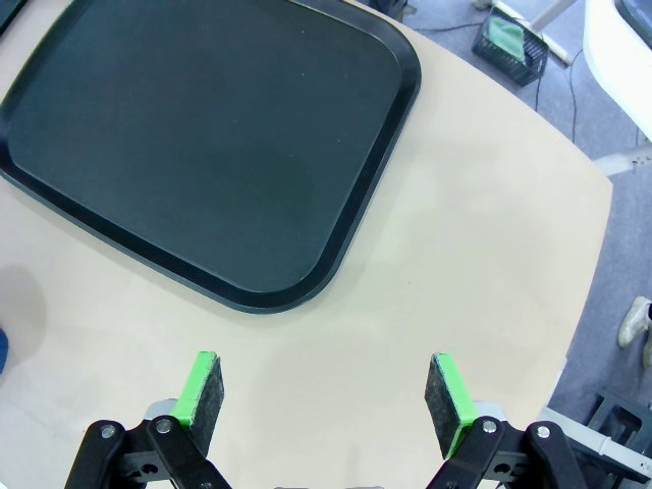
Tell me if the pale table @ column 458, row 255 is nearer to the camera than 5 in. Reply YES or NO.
NO
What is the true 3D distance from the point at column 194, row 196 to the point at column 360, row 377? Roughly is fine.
about 7 in
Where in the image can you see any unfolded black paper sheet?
I'd need a view that shows the unfolded black paper sheet, and this one doesn't.
